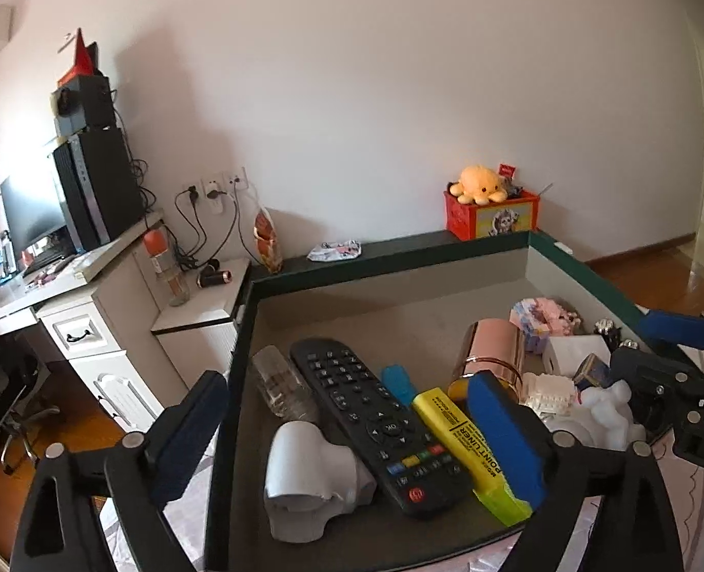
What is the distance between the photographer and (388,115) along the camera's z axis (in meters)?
1.02

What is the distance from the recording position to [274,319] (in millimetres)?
281

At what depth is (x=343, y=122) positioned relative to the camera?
101.0 centimetres

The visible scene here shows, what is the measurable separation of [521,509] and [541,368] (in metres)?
0.12

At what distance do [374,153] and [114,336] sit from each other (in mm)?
1040

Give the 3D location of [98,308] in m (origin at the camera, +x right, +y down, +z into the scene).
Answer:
(-0.664, 0.060, 0.633)

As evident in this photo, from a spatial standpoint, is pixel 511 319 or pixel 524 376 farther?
pixel 511 319

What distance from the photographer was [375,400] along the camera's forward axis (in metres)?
0.17

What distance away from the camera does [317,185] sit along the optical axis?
3.637 feet

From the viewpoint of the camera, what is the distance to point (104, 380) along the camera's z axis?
74.8 cm

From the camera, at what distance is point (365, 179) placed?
1120mm

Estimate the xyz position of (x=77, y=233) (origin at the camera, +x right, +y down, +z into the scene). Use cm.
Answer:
(-86.3, -16.5, 70.6)

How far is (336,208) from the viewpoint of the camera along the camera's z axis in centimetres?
115.7

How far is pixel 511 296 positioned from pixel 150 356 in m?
0.99

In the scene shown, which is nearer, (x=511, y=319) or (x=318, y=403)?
(x=318, y=403)

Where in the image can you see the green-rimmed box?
(394, 248)

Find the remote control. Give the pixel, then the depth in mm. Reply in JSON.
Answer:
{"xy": [378, 419], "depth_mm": 161}

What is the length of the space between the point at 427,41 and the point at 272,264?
1.03 m

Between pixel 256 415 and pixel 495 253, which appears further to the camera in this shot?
pixel 495 253
